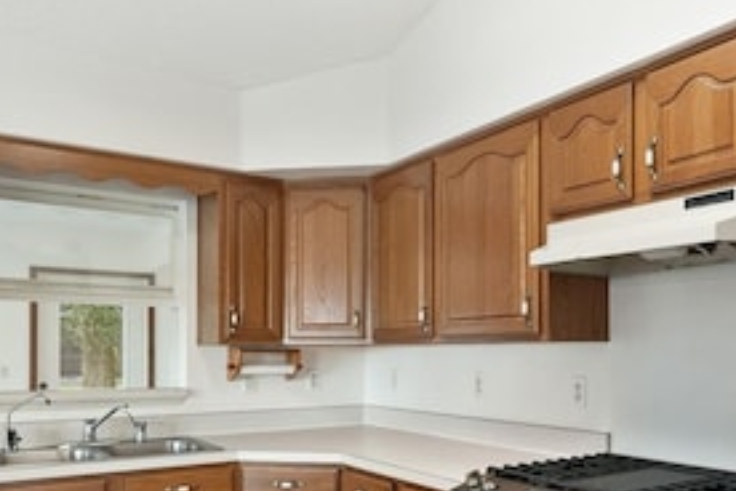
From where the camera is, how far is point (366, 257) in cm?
344

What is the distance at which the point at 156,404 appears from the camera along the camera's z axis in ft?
11.5

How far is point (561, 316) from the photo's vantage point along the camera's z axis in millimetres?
2412

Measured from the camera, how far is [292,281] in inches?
139

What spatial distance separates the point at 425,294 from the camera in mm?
2997

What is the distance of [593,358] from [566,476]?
61 centimetres

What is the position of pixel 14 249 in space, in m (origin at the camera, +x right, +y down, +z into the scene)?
(-1.47, 0.04, 3.36)

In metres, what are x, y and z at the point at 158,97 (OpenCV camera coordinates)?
(-0.87, -0.60, 3.43)

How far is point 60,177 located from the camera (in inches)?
133

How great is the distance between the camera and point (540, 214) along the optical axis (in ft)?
8.08

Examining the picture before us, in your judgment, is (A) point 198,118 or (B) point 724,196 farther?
(A) point 198,118

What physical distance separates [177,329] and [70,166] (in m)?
0.87

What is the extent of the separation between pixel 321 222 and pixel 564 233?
1.47 m

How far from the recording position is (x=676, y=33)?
2.00 metres

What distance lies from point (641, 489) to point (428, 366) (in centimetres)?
172

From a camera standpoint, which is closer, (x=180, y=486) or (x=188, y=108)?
(x=180, y=486)

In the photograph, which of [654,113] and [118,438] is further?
[118,438]

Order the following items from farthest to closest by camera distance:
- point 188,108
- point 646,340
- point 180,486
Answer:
point 188,108 > point 180,486 > point 646,340

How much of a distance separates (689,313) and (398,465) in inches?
43.2

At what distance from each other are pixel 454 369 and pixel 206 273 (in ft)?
4.08

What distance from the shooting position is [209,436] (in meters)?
3.55

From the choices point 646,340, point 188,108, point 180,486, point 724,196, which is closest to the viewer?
point 724,196

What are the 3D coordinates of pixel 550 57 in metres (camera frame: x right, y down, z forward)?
(0.59, -0.58, 2.45)
